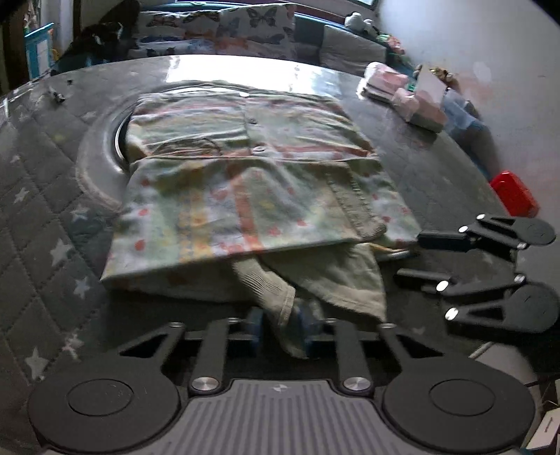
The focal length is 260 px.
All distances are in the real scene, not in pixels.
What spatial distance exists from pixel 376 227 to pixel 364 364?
0.190 meters

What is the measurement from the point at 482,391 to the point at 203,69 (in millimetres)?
567

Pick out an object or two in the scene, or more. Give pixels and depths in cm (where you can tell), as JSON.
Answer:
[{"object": "pale green patterned garment", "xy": [245, 182], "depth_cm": 22.2}, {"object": "grey quilted table", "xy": [42, 196]}, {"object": "round glass turntable", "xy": [102, 158]}]

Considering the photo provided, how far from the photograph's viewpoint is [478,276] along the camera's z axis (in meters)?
0.264

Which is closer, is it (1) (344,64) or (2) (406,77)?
(2) (406,77)

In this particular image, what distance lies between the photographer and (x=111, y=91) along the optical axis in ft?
1.017

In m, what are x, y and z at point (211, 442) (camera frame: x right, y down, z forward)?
(-0.014, 0.039, 0.039)

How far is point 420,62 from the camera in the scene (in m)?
1.667

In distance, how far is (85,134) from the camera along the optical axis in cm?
24.1

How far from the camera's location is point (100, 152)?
23.2cm

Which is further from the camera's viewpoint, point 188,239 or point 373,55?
point 373,55

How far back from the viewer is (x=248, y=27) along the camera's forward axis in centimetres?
130.5

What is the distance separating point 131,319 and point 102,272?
0.047 m

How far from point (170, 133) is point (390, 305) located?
0.303 m

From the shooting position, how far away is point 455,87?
143.2cm

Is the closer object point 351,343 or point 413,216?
point 351,343

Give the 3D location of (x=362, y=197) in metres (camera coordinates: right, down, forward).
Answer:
(0.086, -0.053, 0.266)

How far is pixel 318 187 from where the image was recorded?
10.02 inches
